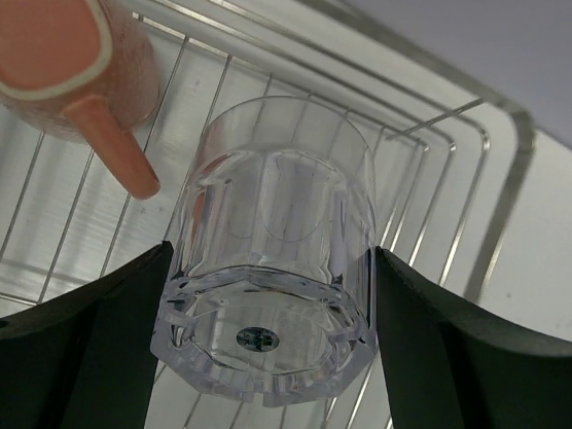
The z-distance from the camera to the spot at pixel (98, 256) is 28.3 cm.
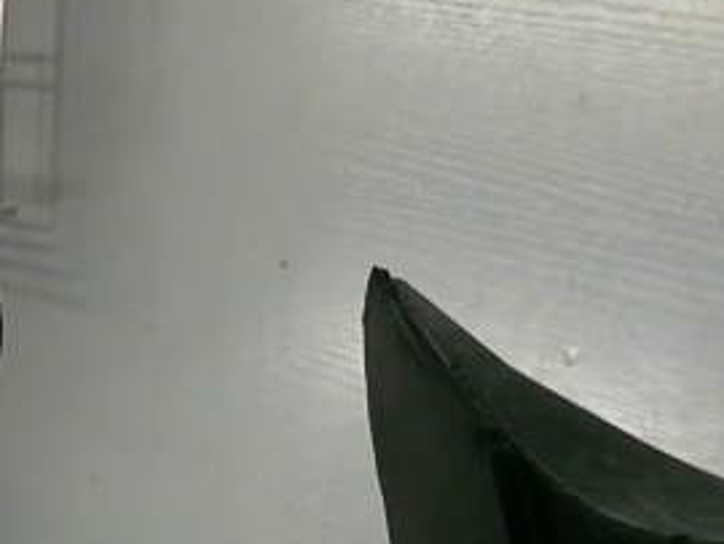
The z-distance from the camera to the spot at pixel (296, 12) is 37.4 cm.
